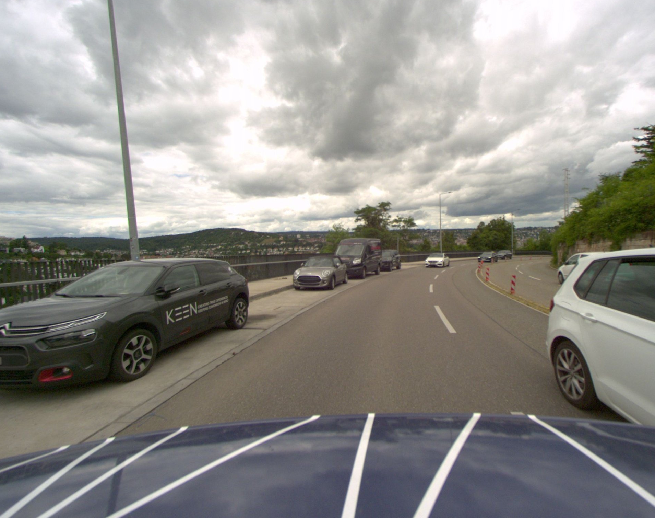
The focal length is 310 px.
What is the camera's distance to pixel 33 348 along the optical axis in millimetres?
3708

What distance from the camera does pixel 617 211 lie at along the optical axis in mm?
13880

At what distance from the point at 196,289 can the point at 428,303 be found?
280 inches

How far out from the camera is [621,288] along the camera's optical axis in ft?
7.53

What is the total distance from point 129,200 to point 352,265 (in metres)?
10.5

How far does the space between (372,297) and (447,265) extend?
72.0 feet

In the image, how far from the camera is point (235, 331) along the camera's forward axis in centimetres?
670

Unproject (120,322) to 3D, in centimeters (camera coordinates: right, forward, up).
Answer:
(-244, 419, -76)

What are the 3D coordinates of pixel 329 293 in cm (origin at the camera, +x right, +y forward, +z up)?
(22, 1305, -141)

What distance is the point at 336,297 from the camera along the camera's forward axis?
11.8 metres

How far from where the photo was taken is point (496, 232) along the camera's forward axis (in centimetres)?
6487

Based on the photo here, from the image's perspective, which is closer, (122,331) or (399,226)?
(122,331)

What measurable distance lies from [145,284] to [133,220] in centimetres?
520

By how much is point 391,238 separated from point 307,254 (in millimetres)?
23219

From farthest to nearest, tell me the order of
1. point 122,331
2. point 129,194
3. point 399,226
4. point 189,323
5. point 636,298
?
point 399,226, point 129,194, point 189,323, point 122,331, point 636,298

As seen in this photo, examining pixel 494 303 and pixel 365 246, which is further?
pixel 365 246

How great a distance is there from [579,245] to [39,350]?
25837mm

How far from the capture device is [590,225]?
1744 centimetres

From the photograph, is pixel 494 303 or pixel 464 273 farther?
pixel 464 273

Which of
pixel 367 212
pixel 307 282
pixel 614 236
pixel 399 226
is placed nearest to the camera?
pixel 307 282

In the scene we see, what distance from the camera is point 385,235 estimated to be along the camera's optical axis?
42081mm

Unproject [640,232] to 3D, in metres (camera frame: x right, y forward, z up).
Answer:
(14.67, 12.54, 1.24)

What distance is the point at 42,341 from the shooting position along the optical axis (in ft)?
12.4
